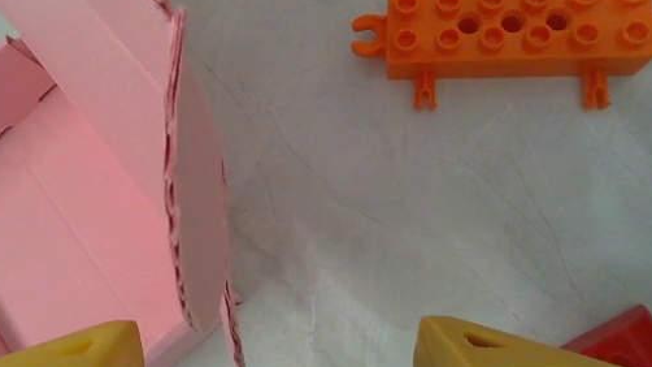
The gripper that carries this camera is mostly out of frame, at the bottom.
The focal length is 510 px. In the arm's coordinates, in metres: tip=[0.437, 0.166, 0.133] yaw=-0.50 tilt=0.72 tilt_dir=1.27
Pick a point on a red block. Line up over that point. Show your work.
Red block: at (631, 342)
Going straight down, the gripper lands at: (329, 313)
Error right in the image ≈ 0.100 m
Error up in the image ≈ -0.009 m
Image right, in the arm's axes = (cos(yaw), sin(yaw)) = (cos(-0.50), sin(-0.50)) = (0.878, -0.479)
Image up, in the arm's axes = (-sin(yaw), cos(yaw)) = (0.479, 0.878)
Move = error right × image right + error up × image up = 0.100 × (0.878, -0.479) + (-0.009) × (0.479, 0.878) = (0.083, -0.056) m
Goal = tip + move = (0.437, 0.166) + (0.083, -0.056) = (0.520, 0.110) m
Length of the move = √(0.083² + (-0.056)²) = 0.100 m
Lined up before moving (within 0.02 m)? 0.100 ≥ 0.02, so no
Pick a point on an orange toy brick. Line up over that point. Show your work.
Orange toy brick: at (591, 27)
Going straight down, the gripper lands at: (329, 313)
Error right in the image ≈ 0.102 m
Error up in the image ≈ 0.100 m
Image right, in the arm's axes = (cos(yaw), sin(yaw)) = (cos(-0.50), sin(-0.50)) = (0.878, -0.479)
Image up, in the arm's axes = (-sin(yaw), cos(yaw)) = (0.479, 0.878)
Move = error right × image right + error up × image up = 0.102 × (0.878, -0.479) + 0.100 × (0.479, 0.878) = (0.137, 0.039) m
Goal = tip + move = (0.437, 0.166) + (0.137, 0.039) = (0.574, 0.205) m
Length of the move = √(0.137² + 0.039²) = 0.142 m
Lined up before moving (within 0.02 m)? 0.142 ≥ 0.02, so no
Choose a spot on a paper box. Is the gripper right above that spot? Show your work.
Paper box: at (51, 206)
Going straight down, the gripper lands at: (329, 313)
Error right in the image ≈ -0.134 m
Error up in the image ≈ 0.050 m
Image right, in the arm's axes = (cos(yaw), sin(yaw)) = (cos(-0.50), sin(-0.50)) = (0.878, -0.479)
Image up, in the arm's axes = (-sin(yaw), cos(yaw)) = (0.479, 0.878)
Move = error right × image right + error up × image up = -0.134 × (0.878, -0.479) + 0.050 × (0.479, 0.878) = (-0.094, 0.108) m
Goal = tip + move = (0.437, 0.166) + (-0.094, 0.108) = (0.343, 0.274) m
Length of the move = √((-0.094)² + 0.108²) = 0.143 m
Lined up (within 0.02 m)? 0.143 ≥ 0.02, so no
